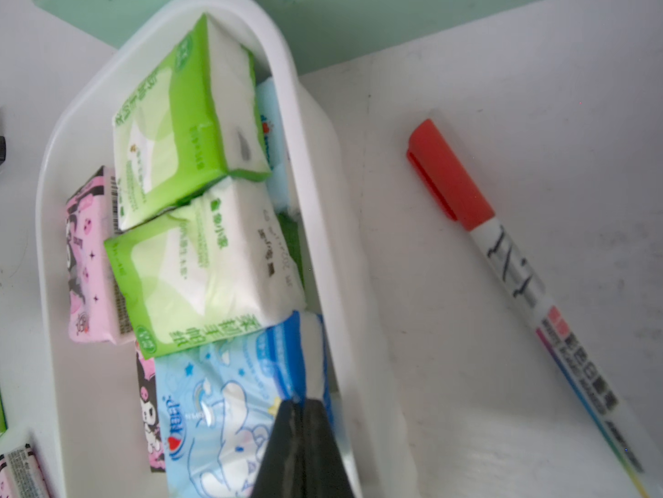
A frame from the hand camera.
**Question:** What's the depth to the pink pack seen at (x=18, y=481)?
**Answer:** 249 mm or so.

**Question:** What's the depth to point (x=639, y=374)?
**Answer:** 108 mm or so.

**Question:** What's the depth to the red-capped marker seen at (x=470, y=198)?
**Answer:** 117 mm or so.

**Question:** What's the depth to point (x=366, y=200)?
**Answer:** 138 mm or so.

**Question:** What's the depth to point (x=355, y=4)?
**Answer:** 109 mm or so.

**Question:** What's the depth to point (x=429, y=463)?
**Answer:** 131 mm or so.

